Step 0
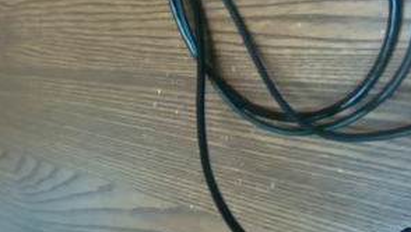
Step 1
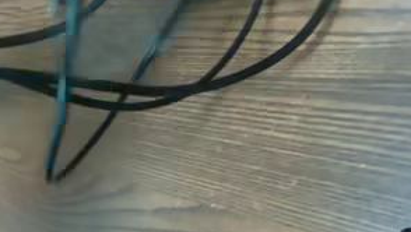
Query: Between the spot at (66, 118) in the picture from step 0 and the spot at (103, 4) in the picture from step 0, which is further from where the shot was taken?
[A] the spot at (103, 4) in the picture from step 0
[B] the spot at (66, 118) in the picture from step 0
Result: B
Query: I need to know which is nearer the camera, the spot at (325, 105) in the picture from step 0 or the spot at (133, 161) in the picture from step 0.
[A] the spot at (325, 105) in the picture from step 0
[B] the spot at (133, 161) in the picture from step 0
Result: A
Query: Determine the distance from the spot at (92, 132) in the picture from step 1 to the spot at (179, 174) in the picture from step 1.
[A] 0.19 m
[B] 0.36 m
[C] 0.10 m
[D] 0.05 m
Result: C
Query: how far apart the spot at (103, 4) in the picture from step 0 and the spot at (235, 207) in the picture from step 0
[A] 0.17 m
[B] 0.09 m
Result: A
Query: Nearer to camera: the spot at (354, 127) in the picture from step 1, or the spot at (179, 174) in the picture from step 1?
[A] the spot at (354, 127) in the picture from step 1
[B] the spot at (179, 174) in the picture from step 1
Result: A
